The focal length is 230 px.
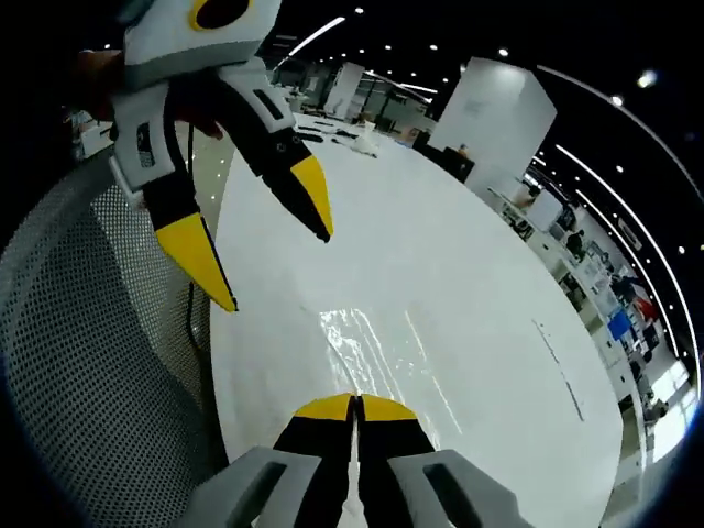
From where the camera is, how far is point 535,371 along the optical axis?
29.3 centimetres

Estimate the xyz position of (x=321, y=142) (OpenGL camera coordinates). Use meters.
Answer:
(-0.112, 0.499, -0.714)

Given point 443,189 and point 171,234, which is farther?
point 443,189

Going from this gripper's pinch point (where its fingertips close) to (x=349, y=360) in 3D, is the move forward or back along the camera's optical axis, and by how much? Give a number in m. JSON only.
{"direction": "forward", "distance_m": 0.079}

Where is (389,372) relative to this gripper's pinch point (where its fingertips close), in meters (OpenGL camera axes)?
(0.024, -0.032, -0.085)

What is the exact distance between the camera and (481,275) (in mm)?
431

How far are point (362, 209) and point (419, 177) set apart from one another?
1.758ft

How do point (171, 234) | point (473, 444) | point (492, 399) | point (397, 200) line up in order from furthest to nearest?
point (397, 200) > point (492, 399) > point (473, 444) > point (171, 234)

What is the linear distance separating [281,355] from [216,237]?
6.83 inches

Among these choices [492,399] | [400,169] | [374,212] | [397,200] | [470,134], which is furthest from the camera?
[470,134]

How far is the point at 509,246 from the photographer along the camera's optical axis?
2.315 ft

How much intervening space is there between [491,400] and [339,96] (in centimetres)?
686.6

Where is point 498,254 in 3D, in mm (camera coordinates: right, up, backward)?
(424, 81, -579)

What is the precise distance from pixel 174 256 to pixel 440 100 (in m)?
3.64

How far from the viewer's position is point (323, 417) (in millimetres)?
79

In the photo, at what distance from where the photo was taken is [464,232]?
0.57 metres

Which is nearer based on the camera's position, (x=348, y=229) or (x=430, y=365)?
(x=430, y=365)

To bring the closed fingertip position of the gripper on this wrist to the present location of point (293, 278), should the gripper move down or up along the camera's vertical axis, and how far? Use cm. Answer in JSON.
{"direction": "up", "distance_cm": 5.9}

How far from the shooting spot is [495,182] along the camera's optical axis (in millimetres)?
2272

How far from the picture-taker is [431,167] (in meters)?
1.17

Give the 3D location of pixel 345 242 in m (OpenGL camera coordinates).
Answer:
(-0.011, 0.057, -0.331)

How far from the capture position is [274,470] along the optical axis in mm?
45

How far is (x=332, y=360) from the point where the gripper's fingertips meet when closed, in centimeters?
8.0

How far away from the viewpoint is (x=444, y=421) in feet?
0.62

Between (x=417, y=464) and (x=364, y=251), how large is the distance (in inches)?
11.82

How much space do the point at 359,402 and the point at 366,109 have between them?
6.95m
